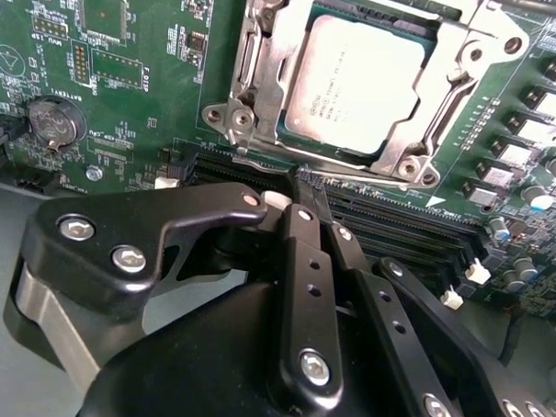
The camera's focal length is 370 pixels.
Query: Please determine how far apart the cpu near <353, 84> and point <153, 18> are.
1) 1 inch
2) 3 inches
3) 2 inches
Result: 2) 3 inches
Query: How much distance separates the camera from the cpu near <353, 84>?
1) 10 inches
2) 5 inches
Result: 2) 5 inches
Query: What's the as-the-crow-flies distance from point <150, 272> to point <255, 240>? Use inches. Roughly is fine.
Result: 2 inches
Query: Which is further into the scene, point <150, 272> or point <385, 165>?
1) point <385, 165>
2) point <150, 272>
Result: 1) point <385, 165>
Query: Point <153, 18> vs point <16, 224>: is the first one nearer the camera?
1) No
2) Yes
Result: 2) Yes
